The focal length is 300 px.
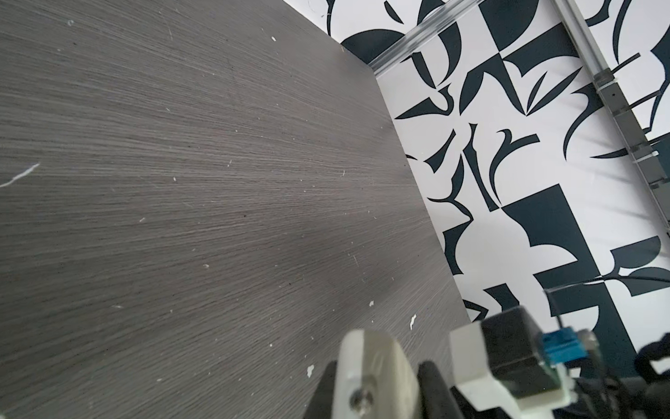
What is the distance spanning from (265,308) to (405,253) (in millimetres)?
330

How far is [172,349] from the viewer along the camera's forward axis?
22.1cm

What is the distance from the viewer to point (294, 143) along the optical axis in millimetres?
414

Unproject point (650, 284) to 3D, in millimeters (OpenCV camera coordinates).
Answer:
(645, 145, 534)

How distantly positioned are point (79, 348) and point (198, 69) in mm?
248

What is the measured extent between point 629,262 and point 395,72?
2.300 feet

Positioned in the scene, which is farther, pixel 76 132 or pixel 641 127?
pixel 641 127

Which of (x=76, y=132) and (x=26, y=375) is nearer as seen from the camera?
(x=26, y=375)

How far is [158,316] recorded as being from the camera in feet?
0.728

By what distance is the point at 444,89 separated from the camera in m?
0.758

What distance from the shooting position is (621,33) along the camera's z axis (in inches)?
21.41

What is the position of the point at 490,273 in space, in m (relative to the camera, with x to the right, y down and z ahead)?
(0.392, 0.150, 0.714)

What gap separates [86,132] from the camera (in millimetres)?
233

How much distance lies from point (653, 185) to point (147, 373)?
2.625ft

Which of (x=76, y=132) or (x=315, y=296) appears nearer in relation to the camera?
(x=76, y=132)

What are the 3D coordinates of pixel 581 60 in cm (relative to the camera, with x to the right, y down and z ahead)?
(53.4, -30.2, 58.4)

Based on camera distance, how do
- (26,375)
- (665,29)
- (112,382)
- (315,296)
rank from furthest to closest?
(665,29) → (315,296) → (112,382) → (26,375)

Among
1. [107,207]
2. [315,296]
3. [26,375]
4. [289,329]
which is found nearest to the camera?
[26,375]

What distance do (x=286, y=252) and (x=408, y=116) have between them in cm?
62.0

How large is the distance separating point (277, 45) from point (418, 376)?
49.0 centimetres

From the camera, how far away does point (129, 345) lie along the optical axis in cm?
20.5

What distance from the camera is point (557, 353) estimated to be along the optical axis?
0.446 ft

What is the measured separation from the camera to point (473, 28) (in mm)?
712
